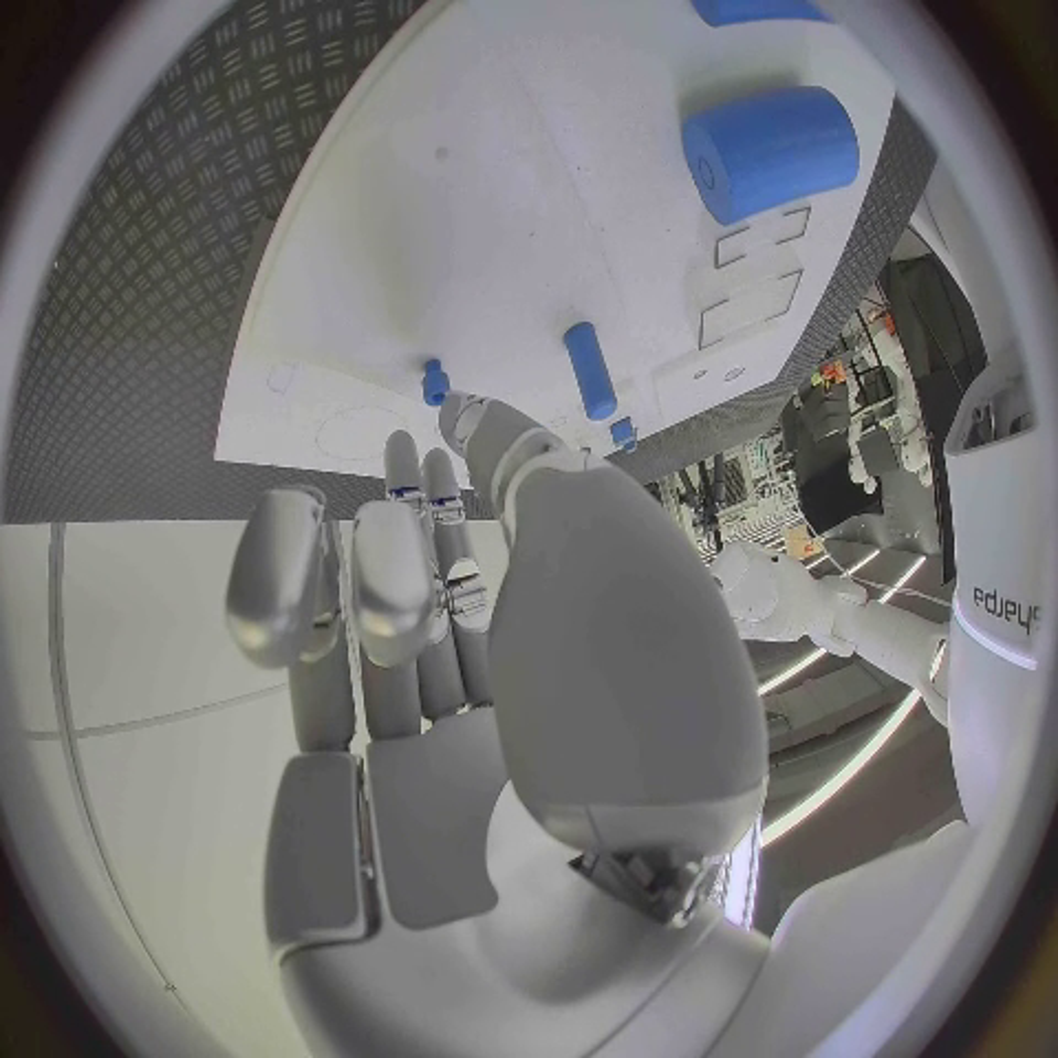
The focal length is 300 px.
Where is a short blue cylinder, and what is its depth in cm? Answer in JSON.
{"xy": [583, 342], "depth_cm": 13.6}
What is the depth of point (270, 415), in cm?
13.9
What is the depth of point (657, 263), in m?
0.113
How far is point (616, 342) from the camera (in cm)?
16.5
